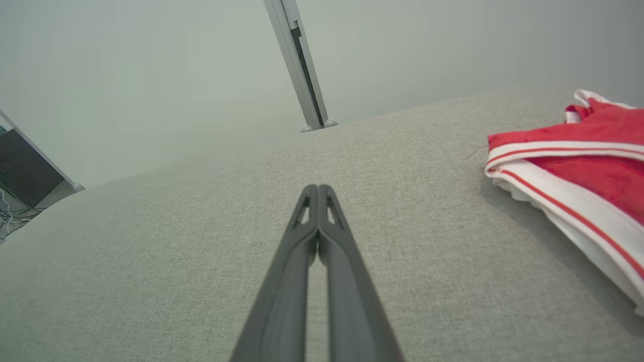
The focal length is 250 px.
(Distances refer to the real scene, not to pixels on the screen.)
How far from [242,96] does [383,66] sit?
14.84 inches

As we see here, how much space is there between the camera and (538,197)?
158mm

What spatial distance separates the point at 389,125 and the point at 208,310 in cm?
30.7

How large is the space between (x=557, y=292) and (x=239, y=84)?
70.1cm

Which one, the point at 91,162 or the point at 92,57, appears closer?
the point at 92,57

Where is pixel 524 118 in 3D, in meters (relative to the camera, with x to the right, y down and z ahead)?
(0.236, -0.067, 0.279)

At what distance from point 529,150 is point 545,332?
0.118 metres

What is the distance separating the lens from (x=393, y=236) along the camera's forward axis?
198mm

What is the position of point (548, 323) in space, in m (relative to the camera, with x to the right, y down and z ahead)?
(0.128, 0.083, 0.131)

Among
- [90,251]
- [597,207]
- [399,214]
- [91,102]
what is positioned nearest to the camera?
[597,207]

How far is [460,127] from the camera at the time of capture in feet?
0.978

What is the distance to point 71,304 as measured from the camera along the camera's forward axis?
0.236 m

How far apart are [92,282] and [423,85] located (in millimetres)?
718

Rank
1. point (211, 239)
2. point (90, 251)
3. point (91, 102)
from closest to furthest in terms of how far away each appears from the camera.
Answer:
point (211, 239) → point (90, 251) → point (91, 102)

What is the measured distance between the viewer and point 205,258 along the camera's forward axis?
235 mm

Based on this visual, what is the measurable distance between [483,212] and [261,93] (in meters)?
0.609

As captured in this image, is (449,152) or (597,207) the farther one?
(449,152)

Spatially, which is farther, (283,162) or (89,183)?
(89,183)

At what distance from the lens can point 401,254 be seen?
184 millimetres

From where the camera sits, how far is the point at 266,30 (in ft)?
1.904

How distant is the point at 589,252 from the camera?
0.134 meters

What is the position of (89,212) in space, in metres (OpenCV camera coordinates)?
(-0.392, 0.062, 0.404)

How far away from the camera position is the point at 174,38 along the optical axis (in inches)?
23.62
